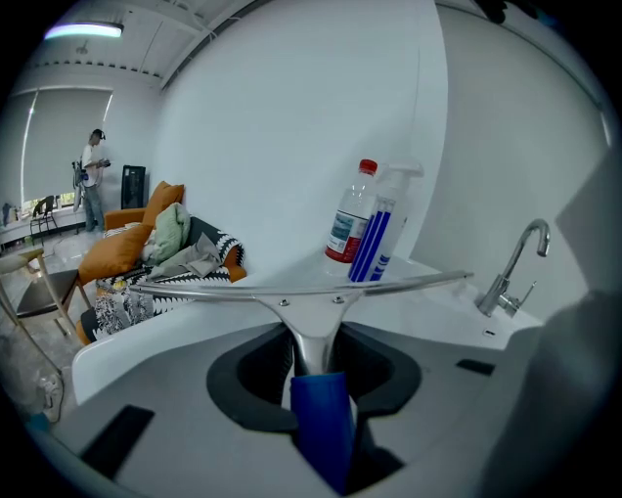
Operator: What is the distance between the spot at (228, 232) and the spot at (441, 182), measured point to point?
1. 153.1 centimetres
2. 87.7 centimetres
3. 50.2 centimetres
4. 267.4 centimetres
Robot: 2
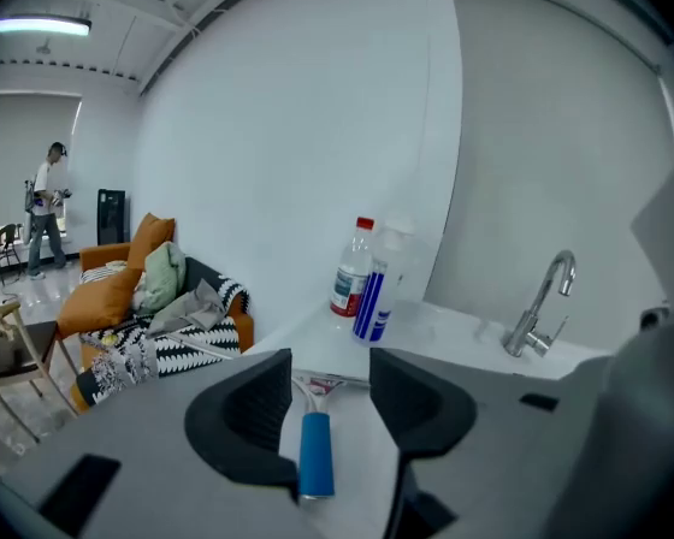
Operator: What is the distance between the spot at (436, 307) and the spot at (323, 350), measured point to point?
1. 45.5 centimetres
2. 22.6 centimetres
3. 64.5 centimetres
4. 32.1 centimetres
Robot: 4
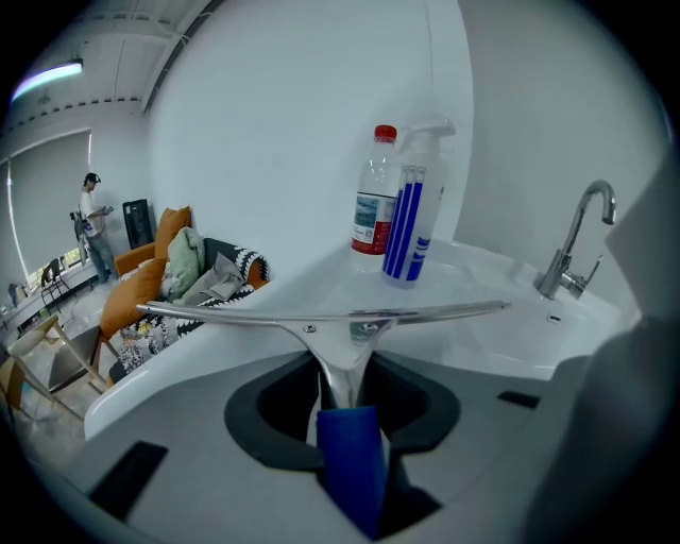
Operator: What is the distance between the spot at (244, 190) and the spot at (230, 234), measured point to point?
1. 13.3 centimetres
2. 104.1 centimetres
3. 26.4 centimetres
4. 52.4 centimetres
Robot: 3
